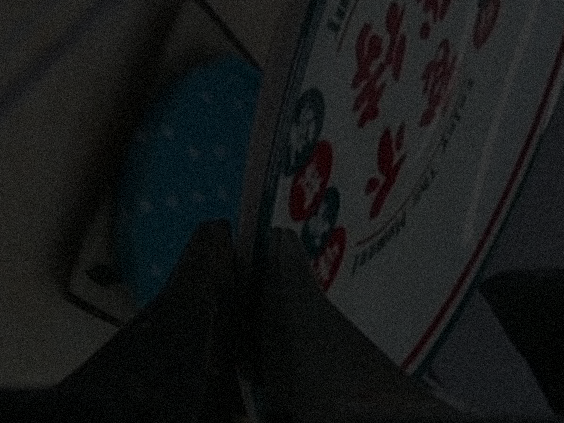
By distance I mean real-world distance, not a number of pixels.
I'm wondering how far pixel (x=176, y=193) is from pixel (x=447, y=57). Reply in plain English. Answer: The real-world distance between pixel (x=447, y=57) and pixel (x=176, y=193) is approximately 0.323 meters.
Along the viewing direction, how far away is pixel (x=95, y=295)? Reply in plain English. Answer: Pixel (x=95, y=295) is at a depth of 0.497 meters.
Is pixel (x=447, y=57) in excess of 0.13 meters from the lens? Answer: Yep
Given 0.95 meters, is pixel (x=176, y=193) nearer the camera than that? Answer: Yep
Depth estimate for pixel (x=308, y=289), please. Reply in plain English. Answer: Seen from the camera, pixel (x=308, y=289) lies at a depth of 0.110 meters.
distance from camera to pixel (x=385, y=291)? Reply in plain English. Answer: Seen from the camera, pixel (x=385, y=291) lies at a depth of 0.242 meters.
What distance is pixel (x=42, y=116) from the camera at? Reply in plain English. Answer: The camera is separated from pixel (x=42, y=116) by 0.450 meters.
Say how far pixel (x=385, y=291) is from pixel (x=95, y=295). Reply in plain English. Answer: distance from pixel (x=385, y=291) to pixel (x=95, y=295) is roughly 0.294 meters
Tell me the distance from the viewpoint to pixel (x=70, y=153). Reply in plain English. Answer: From where the picture was taken, pixel (x=70, y=153) is about 0.476 meters away.
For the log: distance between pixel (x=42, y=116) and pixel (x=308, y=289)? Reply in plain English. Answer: distance from pixel (x=42, y=116) to pixel (x=308, y=289) is roughly 0.373 meters
